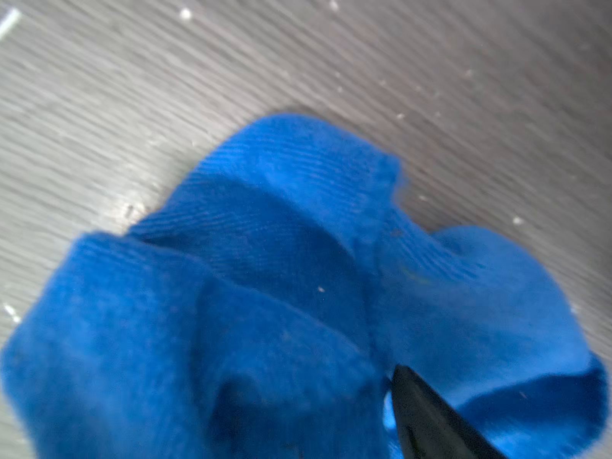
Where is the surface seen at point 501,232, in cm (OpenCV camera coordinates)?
(6.3, 0.1, 8.7)

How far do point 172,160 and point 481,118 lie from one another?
3.42 inches

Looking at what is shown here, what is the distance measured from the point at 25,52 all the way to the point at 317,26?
7.0 centimetres

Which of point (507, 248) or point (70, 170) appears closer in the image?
point (70, 170)

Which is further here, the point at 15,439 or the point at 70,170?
the point at 15,439

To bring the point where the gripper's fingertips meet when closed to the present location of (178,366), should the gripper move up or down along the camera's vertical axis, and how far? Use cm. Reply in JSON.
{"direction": "up", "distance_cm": 2.5}

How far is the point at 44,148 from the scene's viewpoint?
6.3cm

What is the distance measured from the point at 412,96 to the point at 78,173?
3.64 inches

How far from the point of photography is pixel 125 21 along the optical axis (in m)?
0.06

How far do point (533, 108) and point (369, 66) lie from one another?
0.05 m

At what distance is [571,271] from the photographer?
0.313 ft

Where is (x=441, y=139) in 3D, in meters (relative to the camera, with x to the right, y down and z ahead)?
(0.038, -0.024, 0.076)

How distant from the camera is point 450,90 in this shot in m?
0.07

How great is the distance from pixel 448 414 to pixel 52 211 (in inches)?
4.72

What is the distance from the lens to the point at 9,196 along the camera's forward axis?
0.07 meters

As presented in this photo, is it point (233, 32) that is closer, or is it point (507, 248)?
point (233, 32)

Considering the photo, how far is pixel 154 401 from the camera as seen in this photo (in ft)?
0.16

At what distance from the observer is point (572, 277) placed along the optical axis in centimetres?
9.6

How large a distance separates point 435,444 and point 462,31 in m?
0.10

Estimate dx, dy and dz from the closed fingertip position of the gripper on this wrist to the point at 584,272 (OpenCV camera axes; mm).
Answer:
(103, -37, 2)

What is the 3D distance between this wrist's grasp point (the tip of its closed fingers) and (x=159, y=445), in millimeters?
54

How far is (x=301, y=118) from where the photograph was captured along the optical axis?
68 mm

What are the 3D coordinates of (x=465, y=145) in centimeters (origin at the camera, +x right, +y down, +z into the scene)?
(4.6, -2.3, 7.8)

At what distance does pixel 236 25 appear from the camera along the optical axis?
6.2 centimetres

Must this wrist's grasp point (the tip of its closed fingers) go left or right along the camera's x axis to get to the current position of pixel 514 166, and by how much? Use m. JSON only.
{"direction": "right", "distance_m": 0.068}
